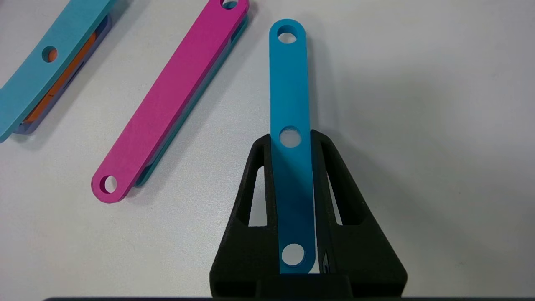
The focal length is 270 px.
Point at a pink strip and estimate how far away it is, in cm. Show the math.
Position in the image: (199, 49)
Edge pixels: (152, 86), (184, 107)
Apparent span = √((184 - 152)² + (107 - 86)²) = 38 px
Physical span ≈ 2.0 cm
Distance = focal length × physical span / apparent span = 270 × 2.0 / 38 = 14.2 cm
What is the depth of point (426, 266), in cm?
12.9
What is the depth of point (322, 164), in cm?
10.8
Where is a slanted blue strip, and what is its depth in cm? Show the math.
Position in the image: (289, 67)
Edge pixels: (271, 147), (310, 145)
Apparent span = √((310 - 271)² + (147 - 145)²) = 39 px
Physical span ≈ 1.8 cm
Distance = focal length × physical span / apparent span = 270 × 1.8 / 39 = 12.5 cm
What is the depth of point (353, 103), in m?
0.14
